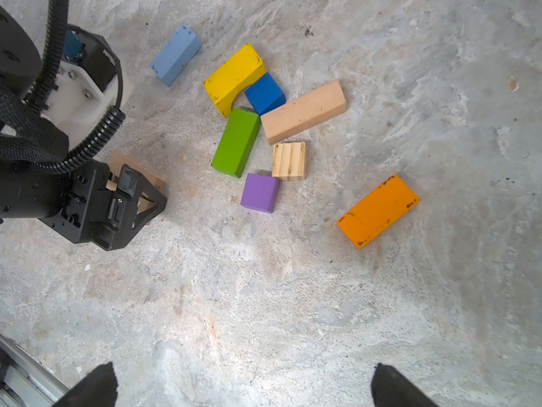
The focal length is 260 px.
If the photo were a map with north at the top, would the green bar be south of the yellow arch block at (x=241, y=70)?
Answer: Yes.
If a waterline drawn on the image rose steadily from its bottom edge, which of the dark-blue cube at (x=265, y=95) or the purple cube at (x=262, y=186) would it reach last?
Answer: The dark-blue cube.
